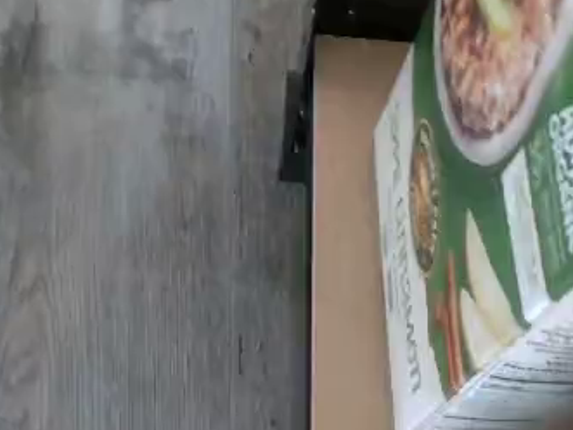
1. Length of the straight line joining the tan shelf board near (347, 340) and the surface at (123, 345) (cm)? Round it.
approx. 12 centimetres
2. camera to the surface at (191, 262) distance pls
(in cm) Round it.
approx. 48 centimetres
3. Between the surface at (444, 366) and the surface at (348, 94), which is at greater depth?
the surface at (348, 94)
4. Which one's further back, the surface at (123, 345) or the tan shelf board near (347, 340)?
the surface at (123, 345)
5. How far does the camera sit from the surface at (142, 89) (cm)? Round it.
approx. 51 centimetres
